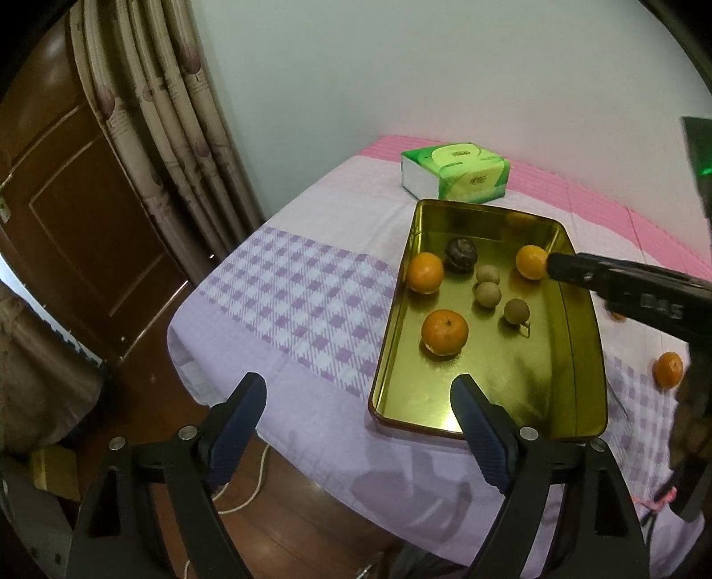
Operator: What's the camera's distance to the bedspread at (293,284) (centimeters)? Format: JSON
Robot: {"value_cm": 29.7}
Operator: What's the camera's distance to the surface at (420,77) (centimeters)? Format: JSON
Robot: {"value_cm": 41.1}
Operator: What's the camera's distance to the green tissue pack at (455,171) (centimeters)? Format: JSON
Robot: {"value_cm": 29.8}
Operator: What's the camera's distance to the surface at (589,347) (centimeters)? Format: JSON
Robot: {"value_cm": 16.7}
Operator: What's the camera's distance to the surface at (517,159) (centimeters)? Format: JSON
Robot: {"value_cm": 43.3}
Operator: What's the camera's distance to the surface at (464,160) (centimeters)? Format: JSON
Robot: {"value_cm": 31.0}
